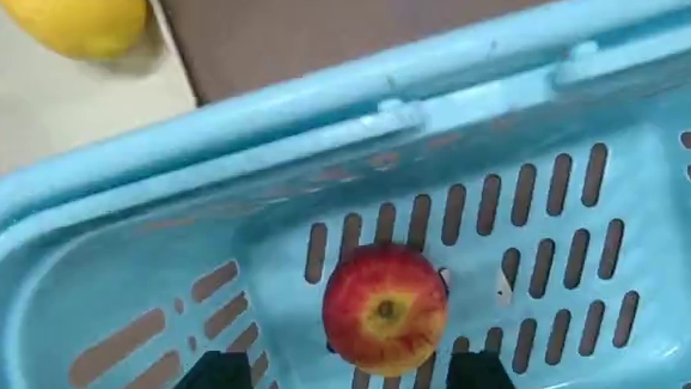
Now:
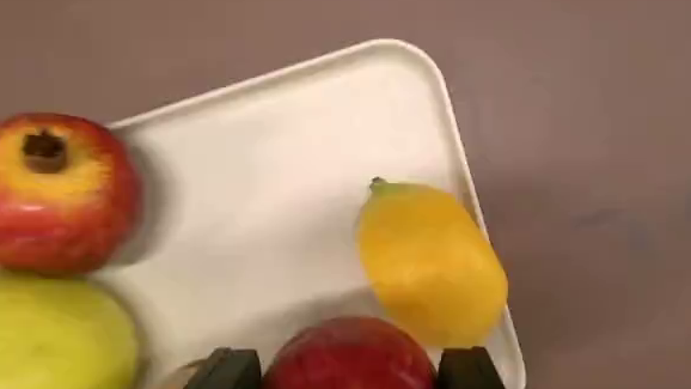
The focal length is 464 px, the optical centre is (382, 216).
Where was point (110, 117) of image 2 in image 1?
out of view
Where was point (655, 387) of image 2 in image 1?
hidden
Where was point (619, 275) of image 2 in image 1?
[293, 11]
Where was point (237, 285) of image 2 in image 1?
out of view
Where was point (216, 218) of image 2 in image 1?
out of view
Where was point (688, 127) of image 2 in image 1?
out of view
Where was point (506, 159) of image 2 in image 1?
out of view
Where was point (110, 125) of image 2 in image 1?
out of view
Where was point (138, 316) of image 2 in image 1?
out of view
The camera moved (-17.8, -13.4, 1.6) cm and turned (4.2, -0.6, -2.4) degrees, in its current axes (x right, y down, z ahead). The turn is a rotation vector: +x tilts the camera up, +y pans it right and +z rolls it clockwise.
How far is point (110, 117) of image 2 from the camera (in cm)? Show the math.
In image 1: out of view, so can't triangulate
Estimated depth ≈ 26.1 cm
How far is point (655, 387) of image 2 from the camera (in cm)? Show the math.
In image 1: hidden, so can't triangulate
Estimated depth ≈ 26.2 cm
